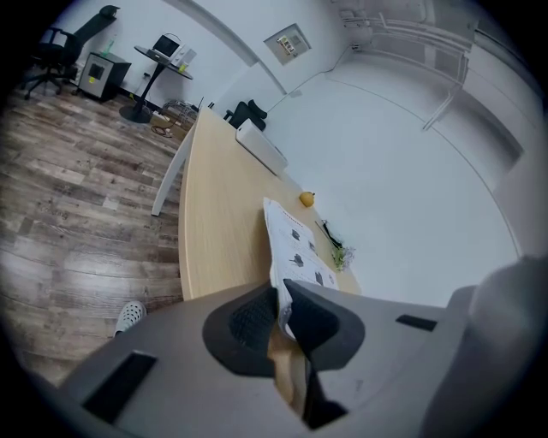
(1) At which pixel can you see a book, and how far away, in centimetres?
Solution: (296, 244), 20.4 cm
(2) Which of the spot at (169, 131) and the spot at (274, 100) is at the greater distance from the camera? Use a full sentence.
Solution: Comparing the spot at (274, 100) and the spot at (169, 131), the more distant object is the spot at (274, 100).
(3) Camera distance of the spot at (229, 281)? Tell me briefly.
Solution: The depth of the spot at (229, 281) is 12.5 cm.
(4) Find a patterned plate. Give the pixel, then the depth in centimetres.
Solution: The camera can't see the patterned plate from here.
